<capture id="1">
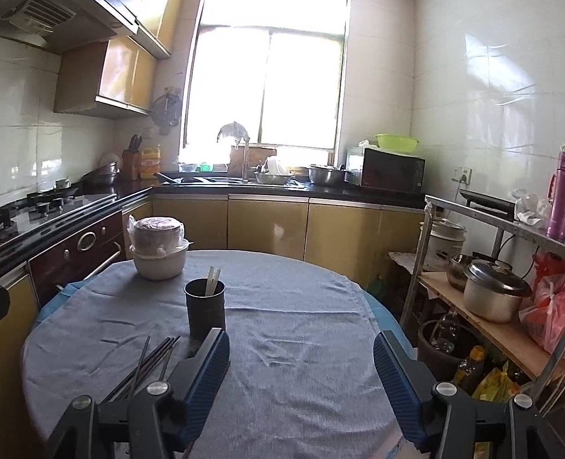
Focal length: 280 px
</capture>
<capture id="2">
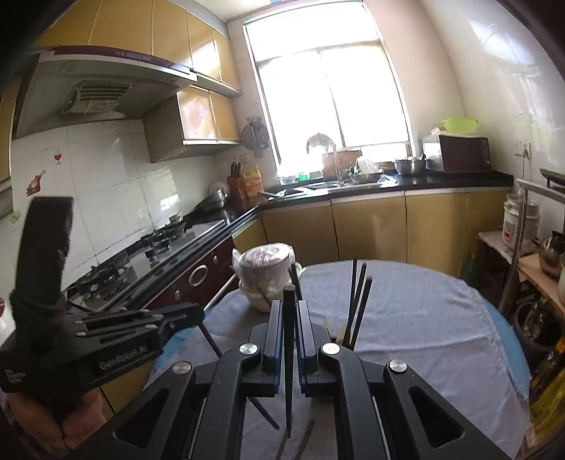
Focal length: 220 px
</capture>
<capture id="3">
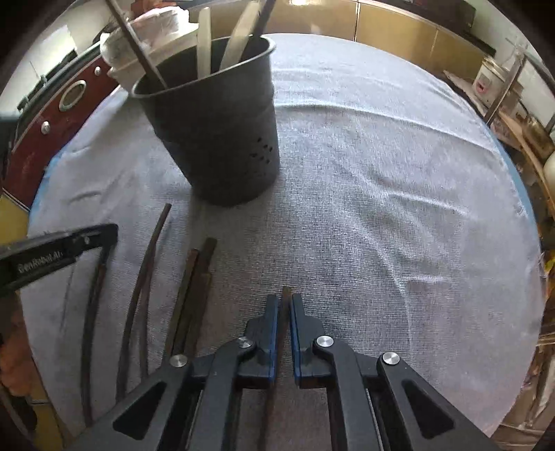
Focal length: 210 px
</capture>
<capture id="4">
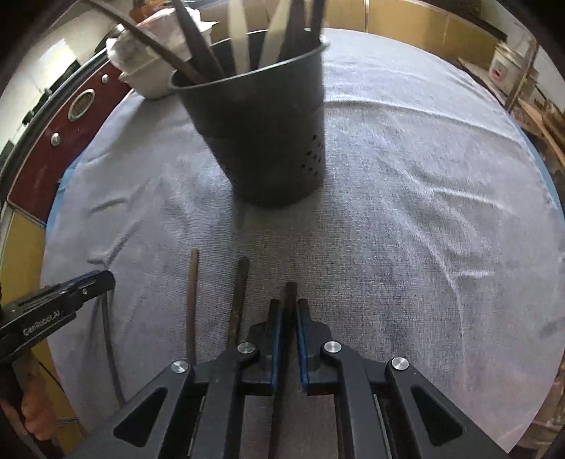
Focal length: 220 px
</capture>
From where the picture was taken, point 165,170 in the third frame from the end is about 124.5cm away.
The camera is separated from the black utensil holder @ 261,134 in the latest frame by 8.8cm.
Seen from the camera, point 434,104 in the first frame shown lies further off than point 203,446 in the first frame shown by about 133.5cm.
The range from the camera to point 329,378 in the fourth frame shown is 6.9cm.
